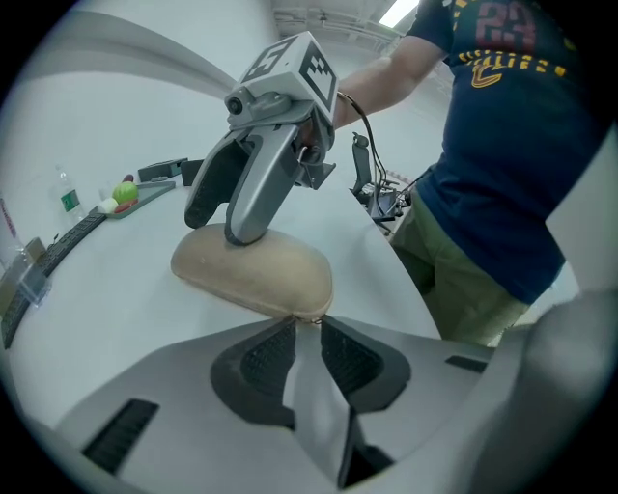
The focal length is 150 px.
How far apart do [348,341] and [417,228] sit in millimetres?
285

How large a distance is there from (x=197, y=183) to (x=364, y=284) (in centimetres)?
21.5

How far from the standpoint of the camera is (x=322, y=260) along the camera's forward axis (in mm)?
124

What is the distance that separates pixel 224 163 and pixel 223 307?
0.474 feet

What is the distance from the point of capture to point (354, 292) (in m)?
0.155

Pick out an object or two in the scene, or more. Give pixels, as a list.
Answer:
- glasses case (256,270)

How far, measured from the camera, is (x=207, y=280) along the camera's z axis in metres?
0.106

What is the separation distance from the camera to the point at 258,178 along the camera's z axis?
0.285ft

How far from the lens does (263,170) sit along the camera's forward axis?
0.087m

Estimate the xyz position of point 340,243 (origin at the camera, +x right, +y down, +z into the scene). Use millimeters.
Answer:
(51, -2, 224)

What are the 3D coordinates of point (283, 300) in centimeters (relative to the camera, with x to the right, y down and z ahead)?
(-1.7, 4.0, 9.9)

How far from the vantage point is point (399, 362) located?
0.047 m

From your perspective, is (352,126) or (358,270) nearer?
(358,270)

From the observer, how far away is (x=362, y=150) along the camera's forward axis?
1529mm

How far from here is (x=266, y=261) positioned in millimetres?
102

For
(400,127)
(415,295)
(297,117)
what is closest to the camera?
(297,117)

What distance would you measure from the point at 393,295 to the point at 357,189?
1748 millimetres

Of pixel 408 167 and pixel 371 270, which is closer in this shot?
pixel 371 270
